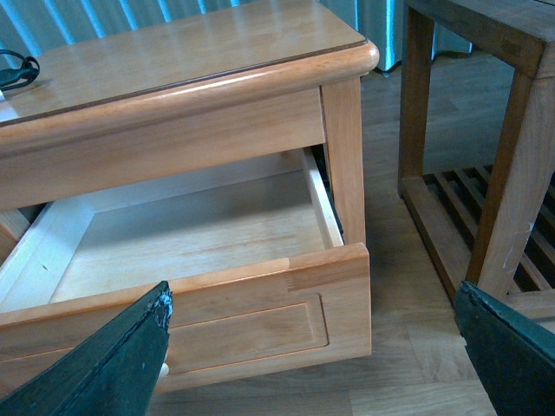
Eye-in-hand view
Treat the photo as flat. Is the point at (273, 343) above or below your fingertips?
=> below
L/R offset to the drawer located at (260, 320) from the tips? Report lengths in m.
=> left: 0.022 m
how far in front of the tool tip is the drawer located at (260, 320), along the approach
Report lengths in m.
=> 0.120 m
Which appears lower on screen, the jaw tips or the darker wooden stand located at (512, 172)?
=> the jaw tips
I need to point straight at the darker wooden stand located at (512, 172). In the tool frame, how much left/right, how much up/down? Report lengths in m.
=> right: 0.251 m, down: 0.083 m
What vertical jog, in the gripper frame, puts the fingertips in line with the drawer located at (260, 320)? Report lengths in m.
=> down: 0.143 m
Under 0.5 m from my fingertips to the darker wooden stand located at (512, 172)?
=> yes
